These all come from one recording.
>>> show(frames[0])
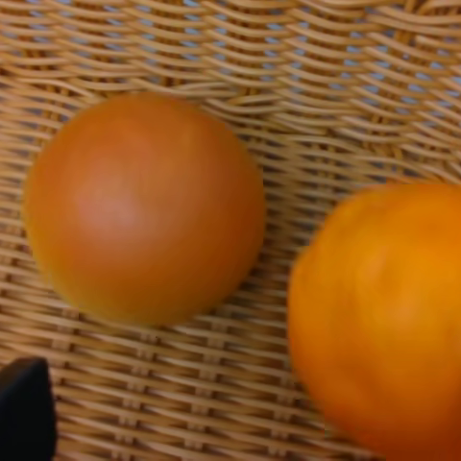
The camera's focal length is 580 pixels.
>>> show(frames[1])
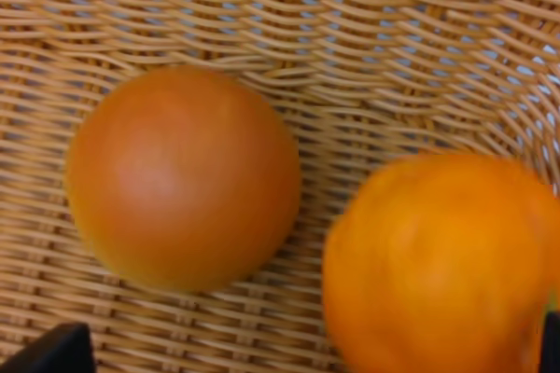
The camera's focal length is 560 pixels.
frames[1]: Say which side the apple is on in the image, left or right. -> left
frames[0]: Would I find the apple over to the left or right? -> left
